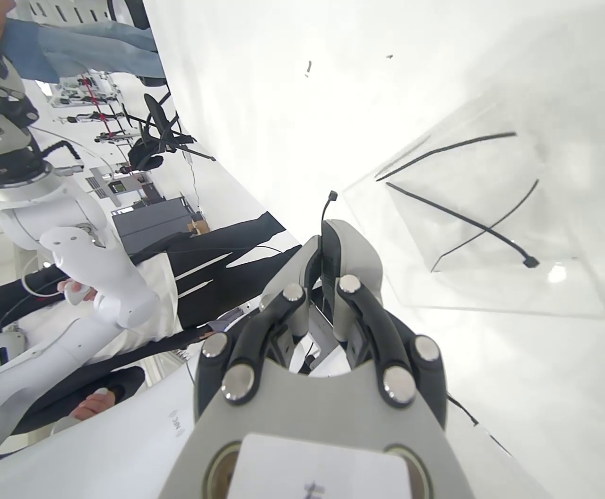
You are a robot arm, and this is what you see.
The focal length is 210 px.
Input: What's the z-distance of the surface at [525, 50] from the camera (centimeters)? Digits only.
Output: 9.0
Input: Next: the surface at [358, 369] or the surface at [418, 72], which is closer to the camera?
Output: surface at [358, 369]
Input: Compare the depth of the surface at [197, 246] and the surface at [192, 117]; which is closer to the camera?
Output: surface at [192, 117]
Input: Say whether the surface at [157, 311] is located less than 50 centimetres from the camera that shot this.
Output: No
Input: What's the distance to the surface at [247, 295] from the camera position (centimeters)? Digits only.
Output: 92.1
